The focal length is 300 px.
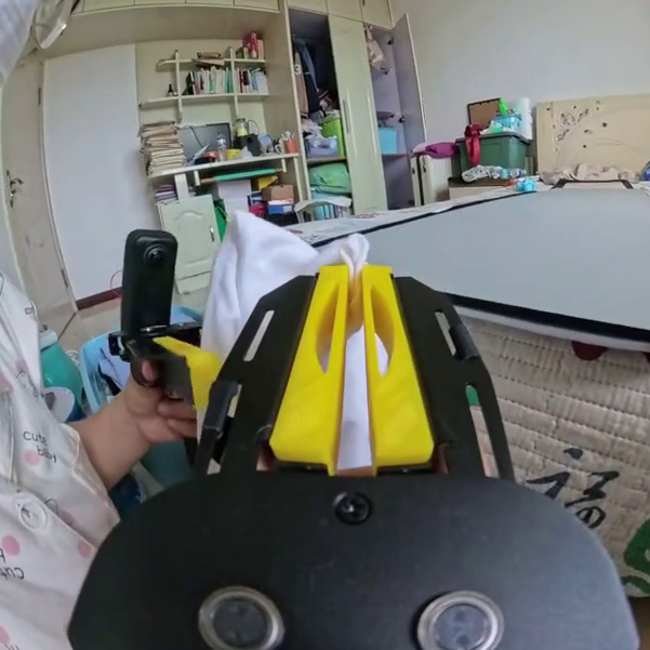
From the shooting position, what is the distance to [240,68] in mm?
3090

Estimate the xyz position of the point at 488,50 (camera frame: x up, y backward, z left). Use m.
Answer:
(3.248, -2.311, -1.943)

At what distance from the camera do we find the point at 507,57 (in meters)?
2.192

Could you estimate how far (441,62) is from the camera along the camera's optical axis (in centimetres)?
284.4

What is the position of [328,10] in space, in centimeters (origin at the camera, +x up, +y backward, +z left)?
(410.1, -261.3, 7.1)

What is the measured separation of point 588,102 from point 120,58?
558.7cm

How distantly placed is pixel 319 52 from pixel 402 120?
161.1 cm

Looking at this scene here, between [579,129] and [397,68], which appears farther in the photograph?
[397,68]

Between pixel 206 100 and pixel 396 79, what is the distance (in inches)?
110.75

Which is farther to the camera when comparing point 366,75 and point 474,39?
point 366,75

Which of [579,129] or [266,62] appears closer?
[579,129]

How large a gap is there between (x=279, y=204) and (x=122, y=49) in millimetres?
3110

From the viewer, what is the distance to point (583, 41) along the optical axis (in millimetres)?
1424

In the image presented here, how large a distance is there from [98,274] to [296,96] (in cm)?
338.8

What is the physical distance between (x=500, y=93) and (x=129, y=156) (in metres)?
4.692

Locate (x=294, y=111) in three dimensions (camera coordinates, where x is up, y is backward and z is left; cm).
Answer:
(253.9, -307.7, 42.1)

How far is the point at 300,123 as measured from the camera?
3147 mm

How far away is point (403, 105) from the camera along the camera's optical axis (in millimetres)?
3610

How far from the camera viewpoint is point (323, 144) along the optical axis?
3.432 metres

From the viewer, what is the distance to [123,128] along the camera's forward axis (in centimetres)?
284.0

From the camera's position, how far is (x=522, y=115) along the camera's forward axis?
2.349m
